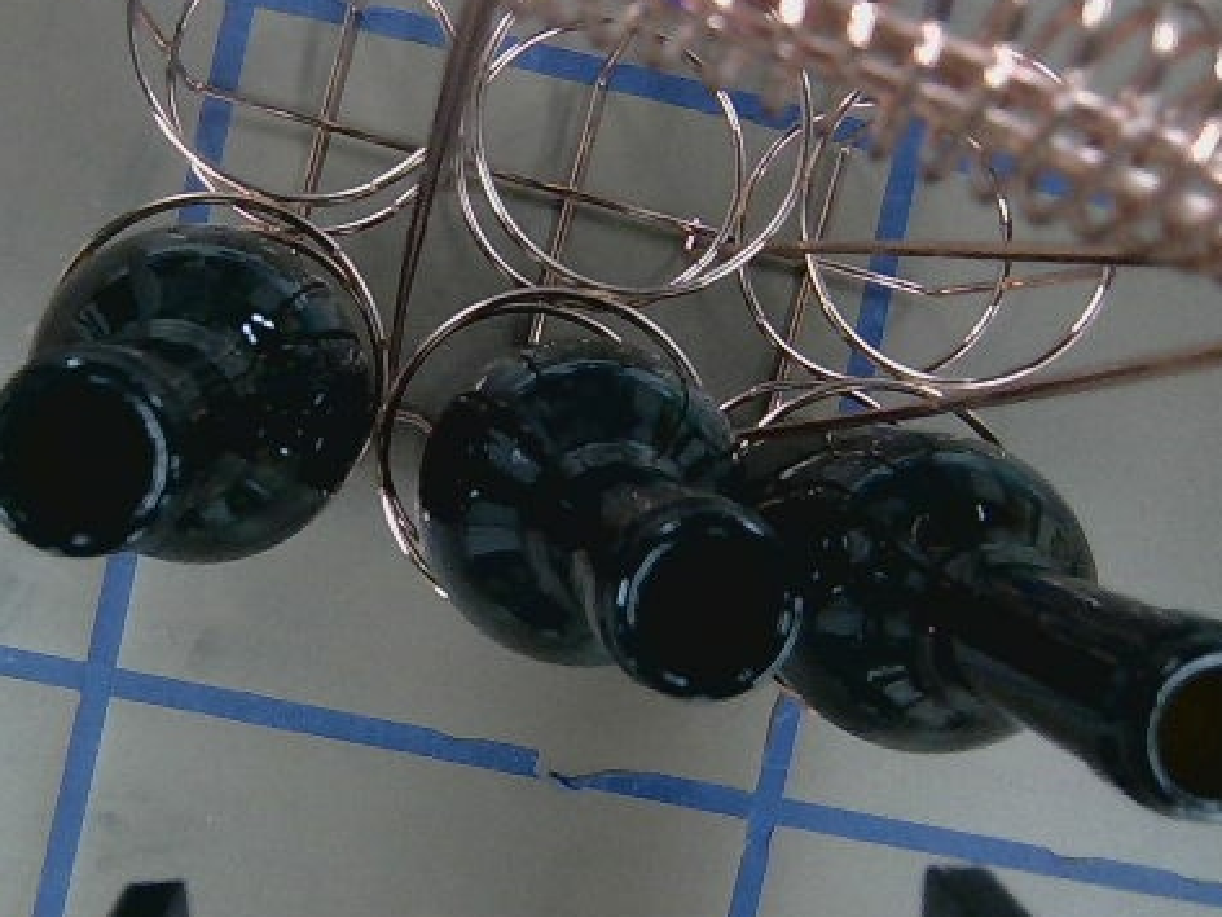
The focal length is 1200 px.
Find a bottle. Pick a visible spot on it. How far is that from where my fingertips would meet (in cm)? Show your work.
Where the fingertips would meet: pixel (549, 900), depth ≈ 16.0 cm
Bottle: pixel (190, 407), depth ≈ 16.6 cm
Ahead = object depth − fingertip depth = 16.6 − 16.0 = 0.6 cm
Right of the fingertips ≈ -4.9 cm
Down from the fingertips ≈ -6.6 cm
Straight-line distance = √(ahead² + right² + down²) = √(0.6² + (-4.9)² + (-6.6)²) = 8.2 cm
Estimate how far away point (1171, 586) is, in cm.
42.9
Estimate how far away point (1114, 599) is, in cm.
19.6
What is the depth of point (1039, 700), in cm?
19.9
